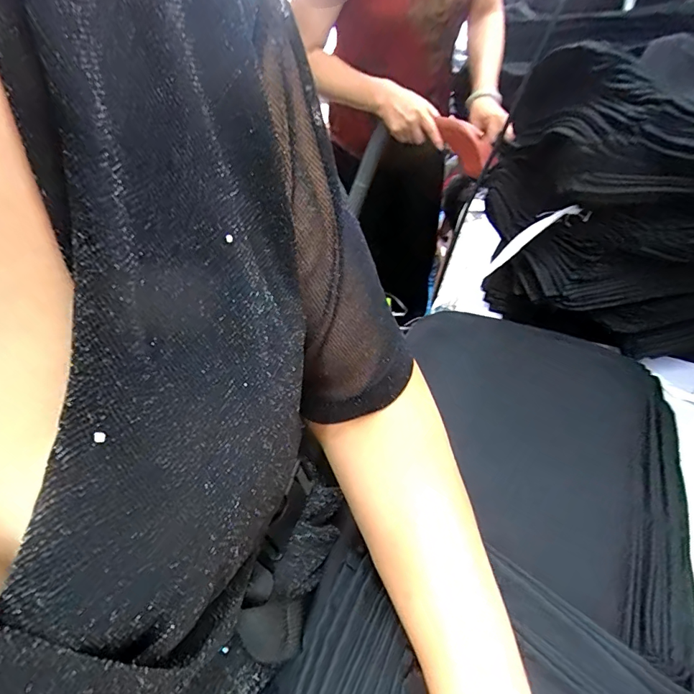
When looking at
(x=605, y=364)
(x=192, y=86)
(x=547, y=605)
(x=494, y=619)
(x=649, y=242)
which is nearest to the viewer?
(x=192, y=86)

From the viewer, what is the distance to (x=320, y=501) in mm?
327

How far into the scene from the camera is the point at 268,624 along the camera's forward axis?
244 millimetres

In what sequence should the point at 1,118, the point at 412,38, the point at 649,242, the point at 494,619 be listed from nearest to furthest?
1. the point at 1,118
2. the point at 494,619
3. the point at 649,242
4. the point at 412,38

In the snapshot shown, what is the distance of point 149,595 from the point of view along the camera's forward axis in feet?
0.43

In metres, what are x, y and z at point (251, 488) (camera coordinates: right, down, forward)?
(-0.034, 0.050, 0.155)

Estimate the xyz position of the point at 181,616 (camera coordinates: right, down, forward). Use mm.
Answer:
(-54, 87, 141)

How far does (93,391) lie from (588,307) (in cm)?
47.2

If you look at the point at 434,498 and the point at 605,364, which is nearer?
the point at 434,498

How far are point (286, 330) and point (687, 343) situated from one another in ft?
1.68

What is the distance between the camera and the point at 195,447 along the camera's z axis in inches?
5.40

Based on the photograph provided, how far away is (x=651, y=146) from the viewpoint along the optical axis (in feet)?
1.25

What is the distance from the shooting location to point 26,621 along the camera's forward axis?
11.9 centimetres

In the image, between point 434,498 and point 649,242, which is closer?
point 434,498

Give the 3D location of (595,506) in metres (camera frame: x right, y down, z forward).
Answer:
(0.226, 0.145, 0.394)

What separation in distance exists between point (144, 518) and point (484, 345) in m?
0.43

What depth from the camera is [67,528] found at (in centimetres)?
12.0

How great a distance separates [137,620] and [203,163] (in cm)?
14.5

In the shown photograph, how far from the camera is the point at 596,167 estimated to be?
0.40 meters

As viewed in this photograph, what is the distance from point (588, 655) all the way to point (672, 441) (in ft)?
0.76

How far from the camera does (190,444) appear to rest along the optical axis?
13.7 cm

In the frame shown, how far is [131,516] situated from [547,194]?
503 millimetres

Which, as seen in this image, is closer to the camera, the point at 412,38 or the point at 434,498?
the point at 434,498
